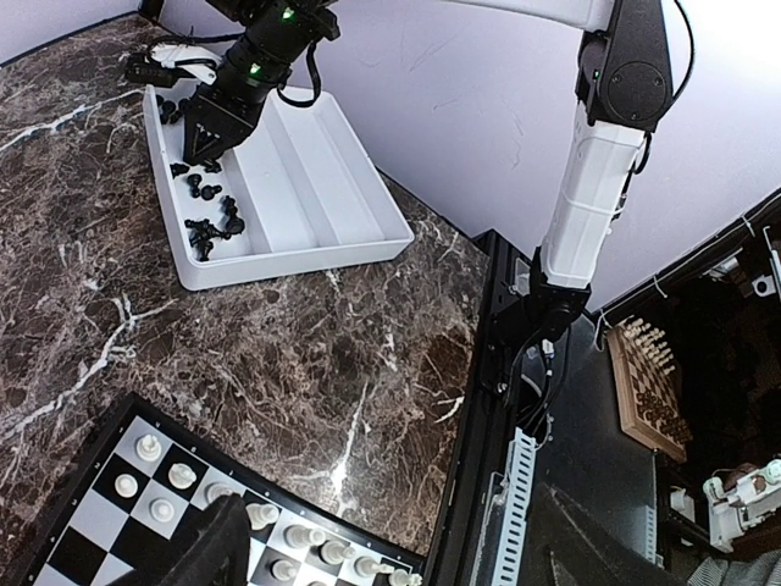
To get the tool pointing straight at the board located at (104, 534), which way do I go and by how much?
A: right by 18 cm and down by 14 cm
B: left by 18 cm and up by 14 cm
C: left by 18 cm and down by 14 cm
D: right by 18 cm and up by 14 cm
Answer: C
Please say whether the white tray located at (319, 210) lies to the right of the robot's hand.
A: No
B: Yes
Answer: A
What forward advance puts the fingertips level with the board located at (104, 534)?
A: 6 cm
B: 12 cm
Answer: A
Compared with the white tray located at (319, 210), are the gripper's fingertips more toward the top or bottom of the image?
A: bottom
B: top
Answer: A
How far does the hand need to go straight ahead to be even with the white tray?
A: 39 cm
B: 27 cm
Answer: A
